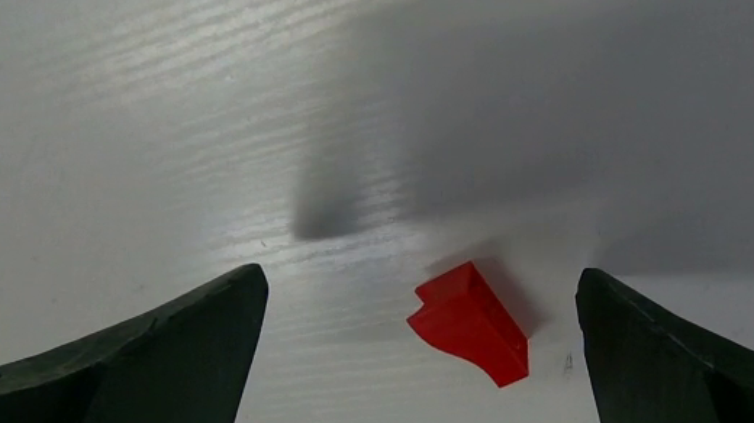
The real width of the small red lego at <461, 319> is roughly 2.0cm.
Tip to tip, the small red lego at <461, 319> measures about 3.6cm.
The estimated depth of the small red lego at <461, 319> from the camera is 15.0cm.
